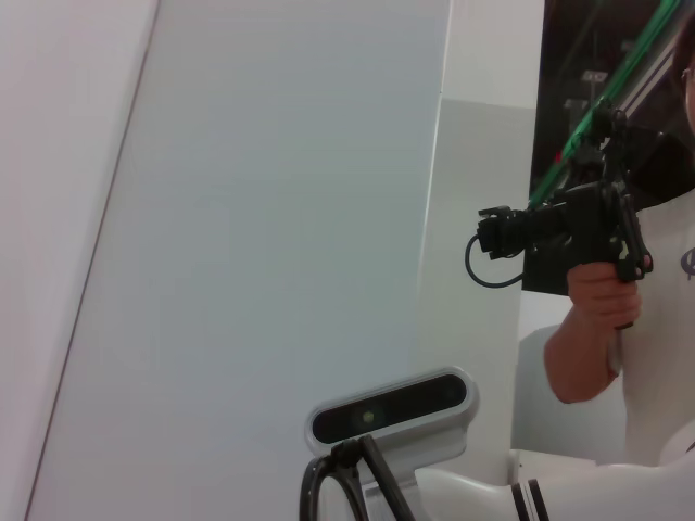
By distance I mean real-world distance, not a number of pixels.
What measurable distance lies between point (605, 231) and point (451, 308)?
1190 millimetres

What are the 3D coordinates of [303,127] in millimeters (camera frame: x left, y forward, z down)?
(46, 831, -172)

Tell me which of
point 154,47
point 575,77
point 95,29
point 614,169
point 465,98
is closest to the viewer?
point 95,29

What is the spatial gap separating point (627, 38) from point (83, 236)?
186.34 inches

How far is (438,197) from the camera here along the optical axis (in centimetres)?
208.0

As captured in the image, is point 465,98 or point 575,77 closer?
point 465,98

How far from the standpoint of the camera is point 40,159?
0.676 meters

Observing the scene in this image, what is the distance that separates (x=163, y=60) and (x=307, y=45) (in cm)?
18.6

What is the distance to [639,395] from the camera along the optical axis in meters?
0.964

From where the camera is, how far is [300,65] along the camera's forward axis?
85.5 centimetres

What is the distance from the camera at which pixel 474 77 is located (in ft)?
7.245

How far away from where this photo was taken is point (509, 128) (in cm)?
211.6

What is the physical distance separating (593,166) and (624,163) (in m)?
0.087

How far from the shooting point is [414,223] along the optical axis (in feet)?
2.626

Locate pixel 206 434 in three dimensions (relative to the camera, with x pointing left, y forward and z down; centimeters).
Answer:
(14.5, 72.3, 18.6)

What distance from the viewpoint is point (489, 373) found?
1.864m

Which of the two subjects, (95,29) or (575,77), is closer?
(95,29)

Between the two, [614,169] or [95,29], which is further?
[614,169]

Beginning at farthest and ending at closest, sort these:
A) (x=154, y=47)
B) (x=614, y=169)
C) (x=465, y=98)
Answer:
(x=465, y=98) → (x=614, y=169) → (x=154, y=47)

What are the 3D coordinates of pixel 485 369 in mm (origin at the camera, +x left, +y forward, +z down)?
(-410, 1868, 298)

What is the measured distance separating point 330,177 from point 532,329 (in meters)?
1.647

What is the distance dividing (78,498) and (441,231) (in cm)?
149.1

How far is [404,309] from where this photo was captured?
77.0 centimetres
